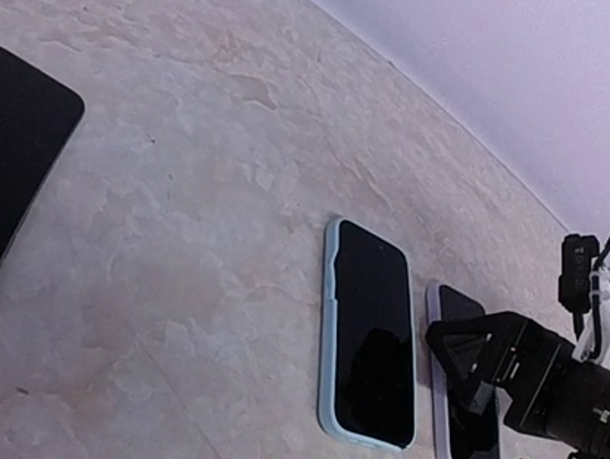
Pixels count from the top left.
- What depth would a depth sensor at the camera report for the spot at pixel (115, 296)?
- about 0.231 meters
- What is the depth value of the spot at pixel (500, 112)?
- about 0.648 meters
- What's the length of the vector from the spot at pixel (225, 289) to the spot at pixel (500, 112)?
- about 0.515 meters
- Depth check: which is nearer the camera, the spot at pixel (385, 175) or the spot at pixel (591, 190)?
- the spot at pixel (385, 175)
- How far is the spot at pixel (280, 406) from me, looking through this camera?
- about 0.266 meters
